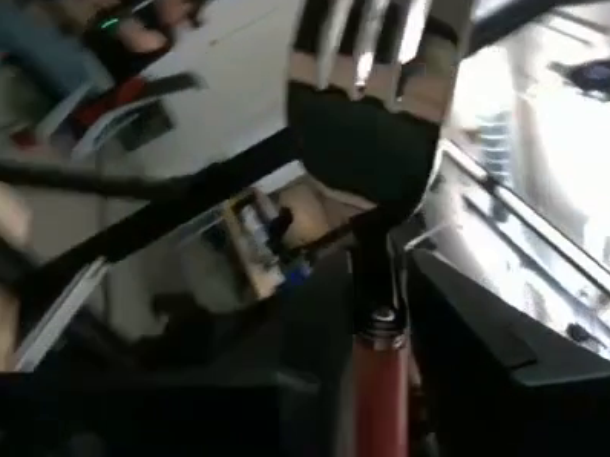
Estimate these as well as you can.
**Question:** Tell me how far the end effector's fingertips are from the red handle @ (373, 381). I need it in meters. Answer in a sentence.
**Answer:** Measured at the fingertips, my distance to the red handle @ (373, 381) is 0.023 meters.

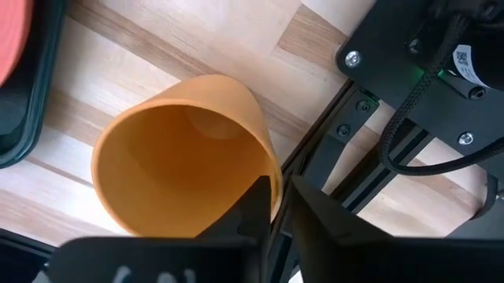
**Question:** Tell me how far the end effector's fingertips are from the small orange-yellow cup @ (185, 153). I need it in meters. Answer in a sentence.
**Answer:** Measured at the fingertips, my distance to the small orange-yellow cup @ (185, 153) is 0.079 meters.

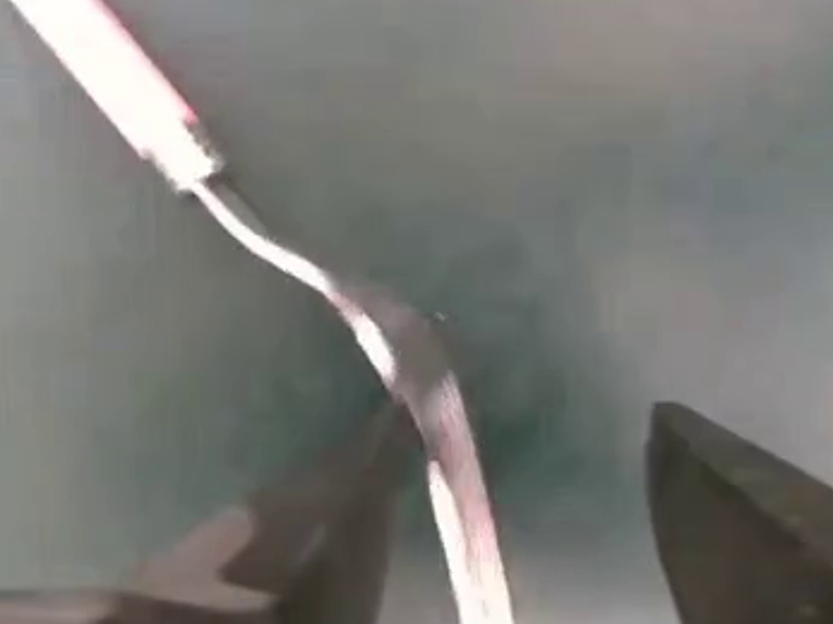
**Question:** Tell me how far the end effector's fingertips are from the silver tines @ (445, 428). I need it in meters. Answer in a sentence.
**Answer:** Measured at the fingertips, my distance to the silver tines @ (445, 428) is 0.019 meters.

